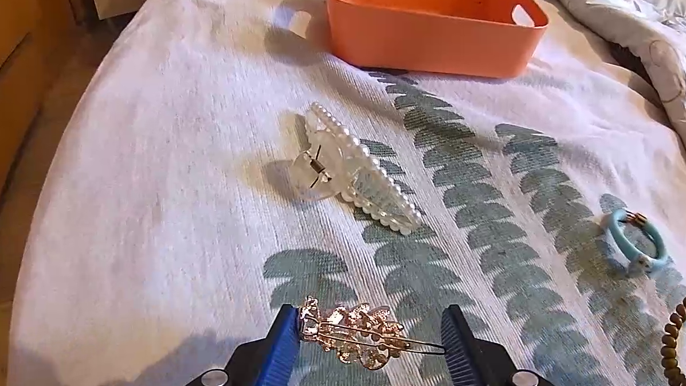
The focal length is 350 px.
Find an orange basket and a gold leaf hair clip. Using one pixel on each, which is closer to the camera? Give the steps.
Orange basket: pixel (399, 14), depth ≈ 23.2 cm
Gold leaf hair clip: pixel (364, 335), depth ≈ 11.6 cm
Comparison: 11.6 < 23.2
Closer to the camera: gold leaf hair clip
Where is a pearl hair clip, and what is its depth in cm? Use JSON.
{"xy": [335, 164], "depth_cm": 19.7}
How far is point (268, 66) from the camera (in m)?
0.27
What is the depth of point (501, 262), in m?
0.21
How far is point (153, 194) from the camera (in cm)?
18.9
